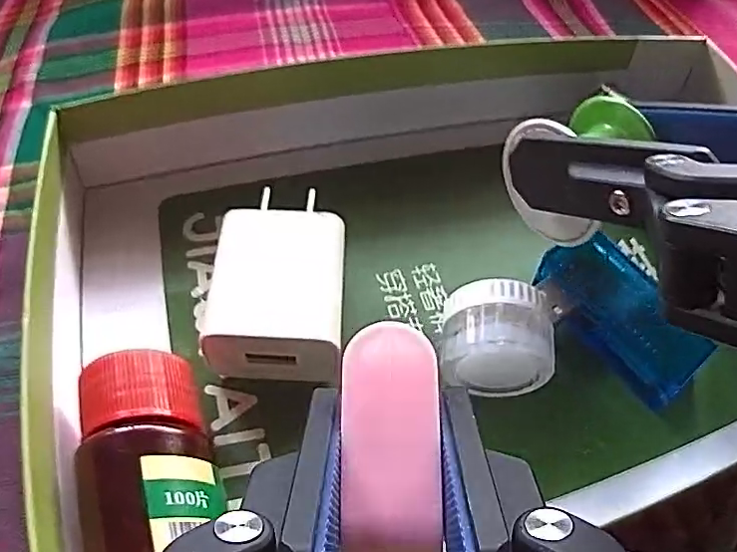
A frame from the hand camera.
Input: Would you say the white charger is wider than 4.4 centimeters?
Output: No.
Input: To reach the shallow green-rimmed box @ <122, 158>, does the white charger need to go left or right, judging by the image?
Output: Left.
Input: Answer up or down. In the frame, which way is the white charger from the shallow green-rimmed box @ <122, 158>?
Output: Down.
